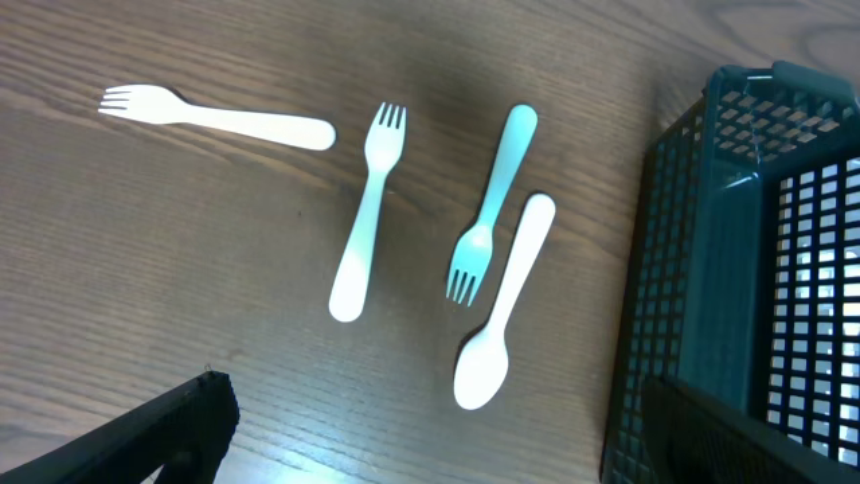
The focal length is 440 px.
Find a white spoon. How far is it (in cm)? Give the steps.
Position in the image: (481, 363)
Opposite edges: (468, 409), (539, 194)
Span in pixels = √((539 - 468)² + (409 - 194)²) = 226 px
Physical span ≈ 16.0 cm
Depth = focal length · physical span / span in pixels = 440 · 16.0 / 226 = 31.2 cm
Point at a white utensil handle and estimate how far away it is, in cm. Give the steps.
Position in the image: (539, 214)
Opposite edges: (497, 331), (545, 195)
Span in pixels = √((545 - 497)² + (331 - 195)²) = 144 px
Physical span ≈ 10.5 cm
Depth = focal length · physical span / span in pixels = 440 · 10.5 / 144 = 32.1 cm
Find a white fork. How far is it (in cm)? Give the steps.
Position in the image: (144, 102)
Opposite edges: (103, 96), (335, 135)
Span in pixels = √((335 - 103)² + (135 - 96)²) = 235 px
Physical span ≈ 16.0 cm
Depth = focal length · physical span / span in pixels = 440 · 16.0 / 235 = 30.0 cm
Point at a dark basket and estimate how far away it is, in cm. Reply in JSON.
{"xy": [742, 311], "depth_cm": 32.7}
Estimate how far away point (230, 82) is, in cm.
31.2
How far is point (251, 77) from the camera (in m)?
0.32
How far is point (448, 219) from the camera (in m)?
0.31
